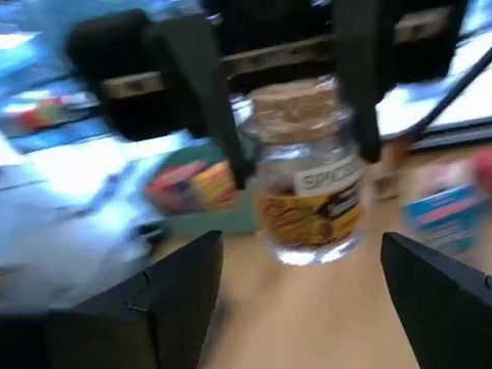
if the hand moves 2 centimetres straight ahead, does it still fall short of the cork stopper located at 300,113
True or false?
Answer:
false
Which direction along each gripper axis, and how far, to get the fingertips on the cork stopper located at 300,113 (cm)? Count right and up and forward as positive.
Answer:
(-0.1, 4.2, 0.9)
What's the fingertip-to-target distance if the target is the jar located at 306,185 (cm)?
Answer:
2.0
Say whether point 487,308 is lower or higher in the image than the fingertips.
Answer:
lower
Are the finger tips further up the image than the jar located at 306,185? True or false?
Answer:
false
